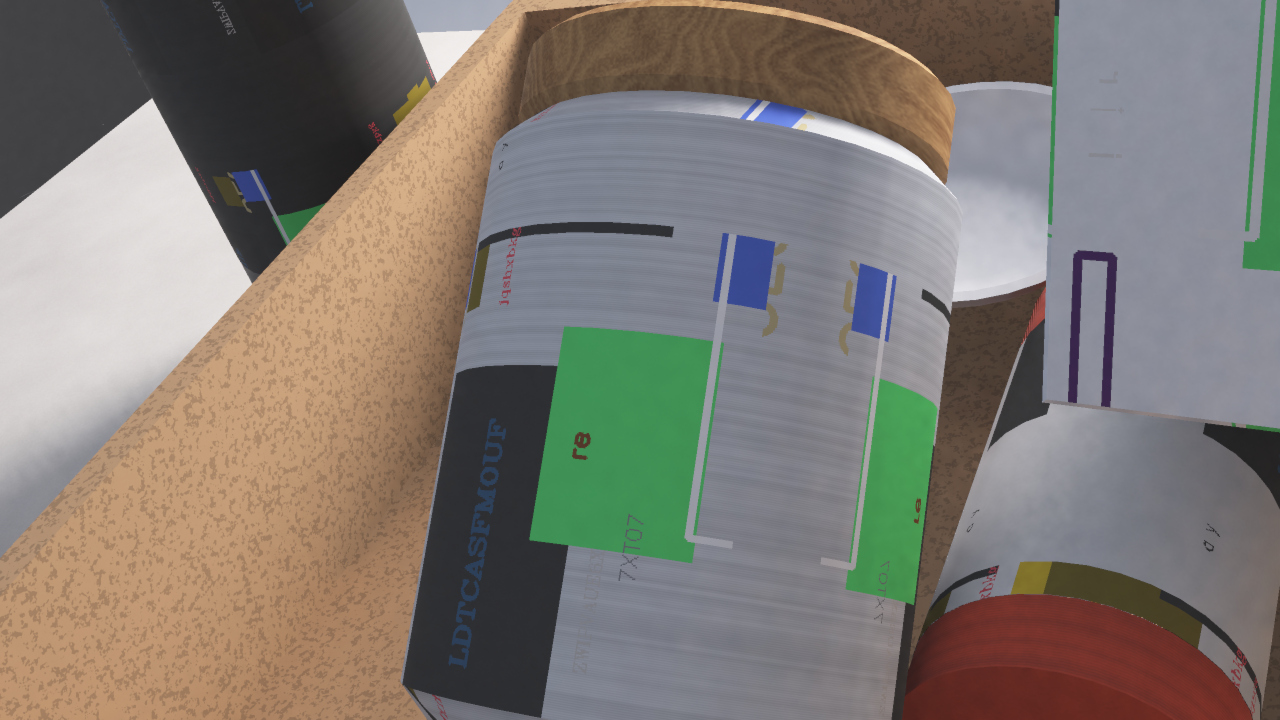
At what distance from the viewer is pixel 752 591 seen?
0.702 feet

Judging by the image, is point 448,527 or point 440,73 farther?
point 440,73

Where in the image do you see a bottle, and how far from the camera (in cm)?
[1104,568], 24.5 cm

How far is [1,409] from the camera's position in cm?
51.6

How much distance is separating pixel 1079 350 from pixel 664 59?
0.075 meters

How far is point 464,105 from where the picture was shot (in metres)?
0.430

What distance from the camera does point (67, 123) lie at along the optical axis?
1647 millimetres

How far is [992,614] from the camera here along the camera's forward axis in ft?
0.804

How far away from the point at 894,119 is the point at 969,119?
0.495 feet

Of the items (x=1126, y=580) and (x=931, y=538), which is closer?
(x=1126, y=580)

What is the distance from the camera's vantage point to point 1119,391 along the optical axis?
208 mm

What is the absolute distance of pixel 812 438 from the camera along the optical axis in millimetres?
220

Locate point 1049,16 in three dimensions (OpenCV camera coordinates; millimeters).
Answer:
(105, -88, 391)

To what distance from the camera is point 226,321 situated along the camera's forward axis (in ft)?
1.179

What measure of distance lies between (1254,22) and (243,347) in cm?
24.1

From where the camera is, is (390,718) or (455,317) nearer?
(390,718)

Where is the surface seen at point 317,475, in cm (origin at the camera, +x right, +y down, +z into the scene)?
(-8.0, 2.9, 38.0)

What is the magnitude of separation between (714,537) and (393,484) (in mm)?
207
